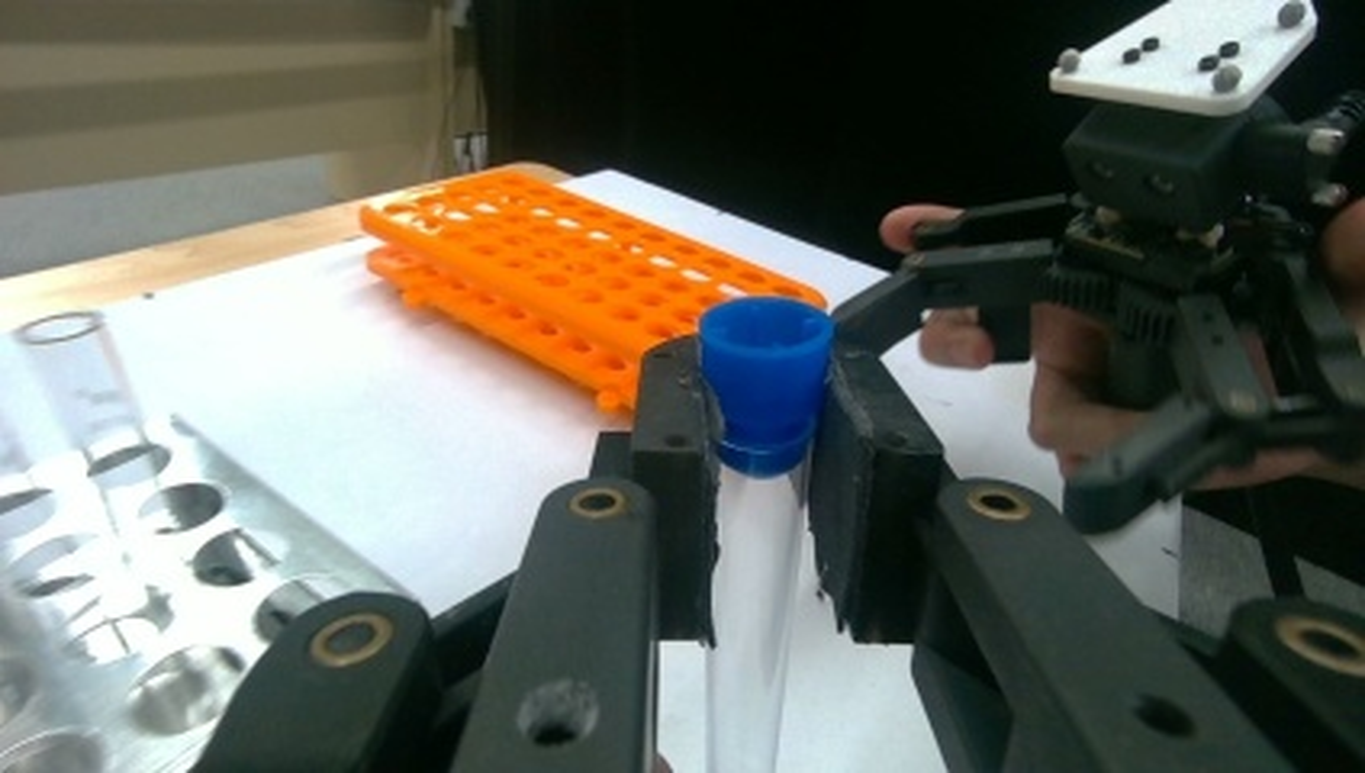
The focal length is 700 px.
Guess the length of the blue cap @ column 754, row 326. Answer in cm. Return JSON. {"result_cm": 2.7}
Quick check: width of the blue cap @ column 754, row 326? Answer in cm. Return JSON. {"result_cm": 1.5}
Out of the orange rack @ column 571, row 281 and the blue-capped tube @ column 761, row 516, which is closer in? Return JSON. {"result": "blue-capped tube"}
